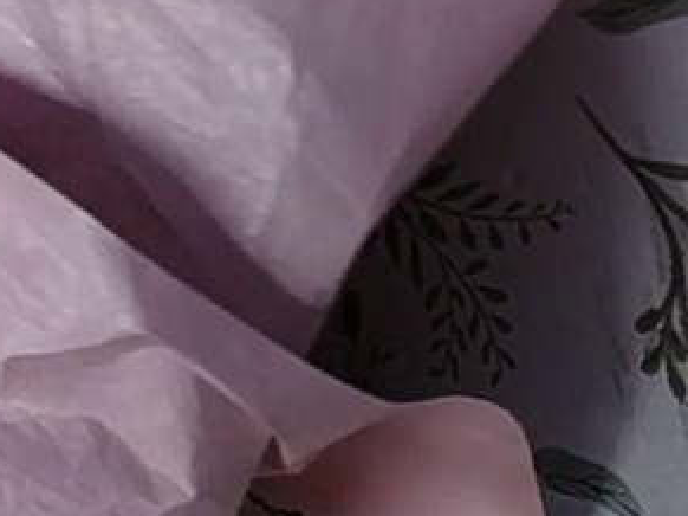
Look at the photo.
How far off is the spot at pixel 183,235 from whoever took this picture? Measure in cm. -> 7.7
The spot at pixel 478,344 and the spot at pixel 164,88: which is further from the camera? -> spot at pixel 478,344
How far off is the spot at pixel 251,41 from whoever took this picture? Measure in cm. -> 6.5
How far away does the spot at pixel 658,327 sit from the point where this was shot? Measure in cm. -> 10.7
